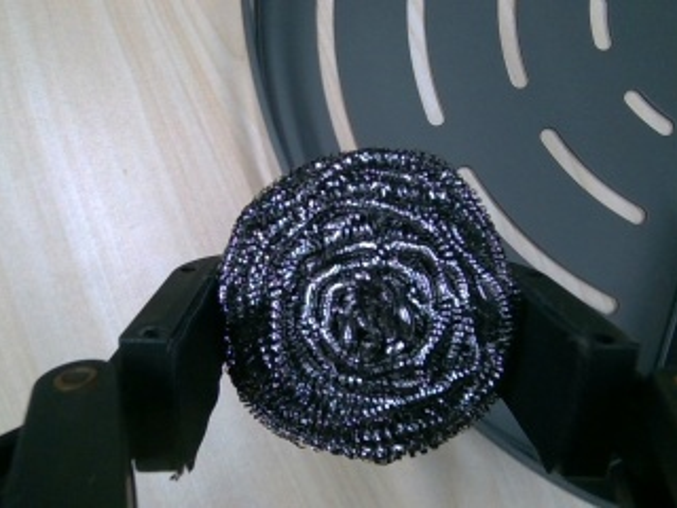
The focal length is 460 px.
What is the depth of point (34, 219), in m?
0.200
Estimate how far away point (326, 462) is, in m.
0.190
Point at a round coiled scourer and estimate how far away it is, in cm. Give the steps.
Pixel: (369, 293)
Endpoints: (368, 151), (368, 460)
Size in the image = 460 - 151 = 309 px
Real size: about 5.1 cm
Distance = focal length * real size / size in the image = 460 * 5.1 / 309 = 7.6 cm
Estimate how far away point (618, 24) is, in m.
0.201
